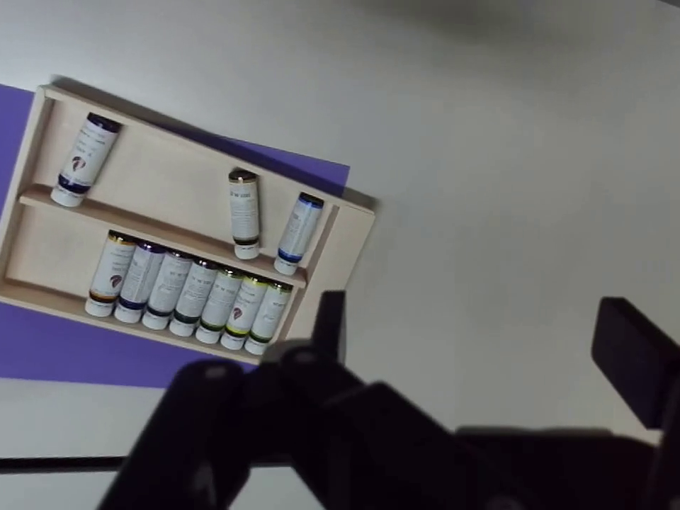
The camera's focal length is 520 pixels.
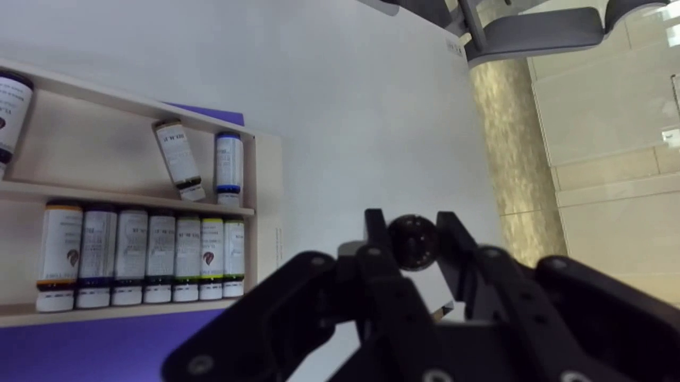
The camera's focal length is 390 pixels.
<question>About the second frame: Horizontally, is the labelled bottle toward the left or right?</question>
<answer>left</answer>
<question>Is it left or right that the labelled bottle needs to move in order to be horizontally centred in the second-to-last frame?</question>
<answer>right</answer>
